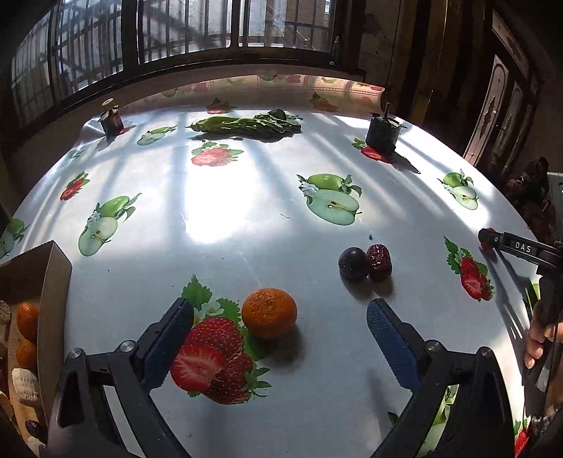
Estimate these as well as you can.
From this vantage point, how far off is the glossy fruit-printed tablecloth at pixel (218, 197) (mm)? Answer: Around 218 millimetres.
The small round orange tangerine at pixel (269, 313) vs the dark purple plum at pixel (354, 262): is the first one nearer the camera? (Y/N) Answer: Y
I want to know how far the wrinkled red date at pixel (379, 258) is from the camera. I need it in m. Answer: It's about 0.157 metres away.
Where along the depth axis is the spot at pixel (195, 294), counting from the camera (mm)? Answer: Maybe 146 millimetres.
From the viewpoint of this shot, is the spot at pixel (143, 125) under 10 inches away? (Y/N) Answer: N
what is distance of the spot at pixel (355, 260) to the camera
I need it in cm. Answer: I'd say 15.3 centimetres.
